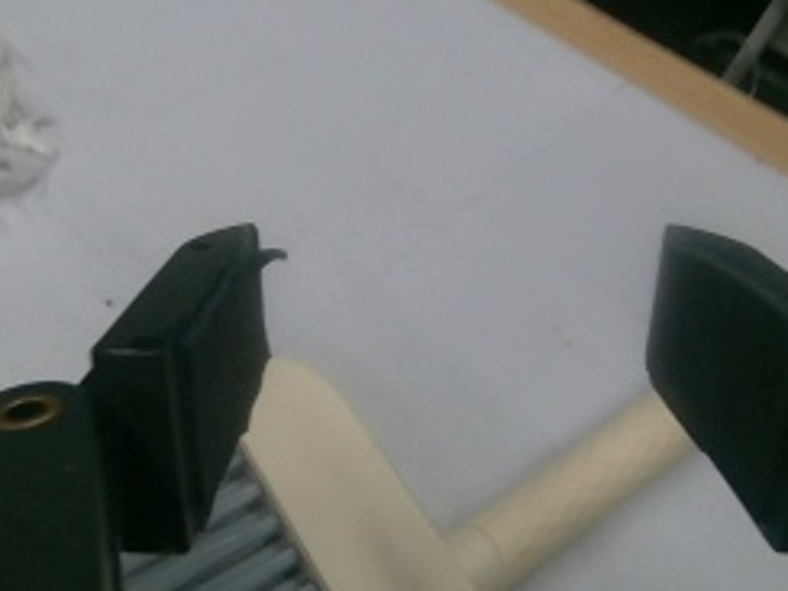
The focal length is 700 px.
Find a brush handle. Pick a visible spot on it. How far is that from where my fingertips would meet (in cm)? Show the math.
Where the fingertips would meet: at (458, 295), depth: about 11.2 cm
Brush handle: at (524, 528), depth: about 20.4 cm
Ahead = object depth - fingertip depth = 20.4 - 11.2 = 9.2 cm
Right of the fingertips: about 2.7 cm
Down from the fingertips: about 7.3 cm
Total distance = sqrt(ahead^2 + right^2 + down^2) = sqrt(9.2^2 + 2.7^2 + 7.3^2) = 12.1 cm
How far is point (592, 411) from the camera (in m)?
0.238
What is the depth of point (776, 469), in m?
0.075
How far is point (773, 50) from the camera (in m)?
1.510
